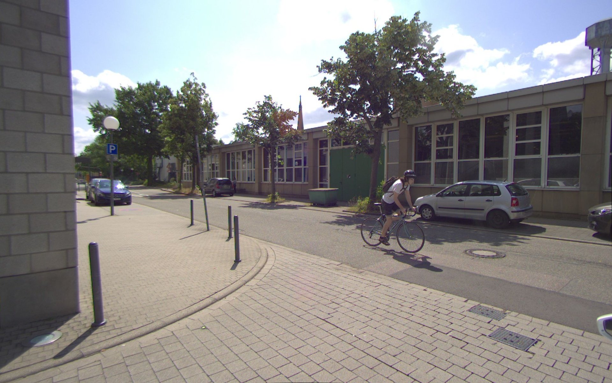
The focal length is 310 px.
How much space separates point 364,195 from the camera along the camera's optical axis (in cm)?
735

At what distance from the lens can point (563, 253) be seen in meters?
6.47

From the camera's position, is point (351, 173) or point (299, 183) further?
point (299, 183)

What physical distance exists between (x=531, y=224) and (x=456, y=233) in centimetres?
303

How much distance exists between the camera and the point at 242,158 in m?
32.2

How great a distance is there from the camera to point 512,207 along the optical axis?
973 cm

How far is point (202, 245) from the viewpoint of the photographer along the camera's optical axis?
6.98 m

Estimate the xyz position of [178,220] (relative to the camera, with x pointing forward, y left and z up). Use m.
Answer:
(11.25, 4.64, -0.90)

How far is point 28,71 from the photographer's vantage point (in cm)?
316

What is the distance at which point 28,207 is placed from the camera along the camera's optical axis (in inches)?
126

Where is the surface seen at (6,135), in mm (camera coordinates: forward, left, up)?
(3089, 2966, 548)

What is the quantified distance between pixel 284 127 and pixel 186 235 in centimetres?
1396

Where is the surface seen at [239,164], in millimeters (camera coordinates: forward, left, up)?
(31904, 6960, 2864)

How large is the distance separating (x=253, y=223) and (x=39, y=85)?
7.96m

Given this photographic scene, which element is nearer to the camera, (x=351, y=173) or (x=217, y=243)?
(x=217, y=243)

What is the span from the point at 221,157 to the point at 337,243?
2911 centimetres

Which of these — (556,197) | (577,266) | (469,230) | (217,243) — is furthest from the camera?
(556,197)

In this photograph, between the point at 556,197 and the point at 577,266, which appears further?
the point at 556,197

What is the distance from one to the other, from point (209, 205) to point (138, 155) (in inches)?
2169

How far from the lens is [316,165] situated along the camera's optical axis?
22868mm

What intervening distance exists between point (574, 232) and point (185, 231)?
1082 cm

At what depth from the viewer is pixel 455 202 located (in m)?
11.0

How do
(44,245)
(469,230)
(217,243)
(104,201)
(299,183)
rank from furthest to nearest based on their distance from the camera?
(299,183)
(104,201)
(469,230)
(217,243)
(44,245)
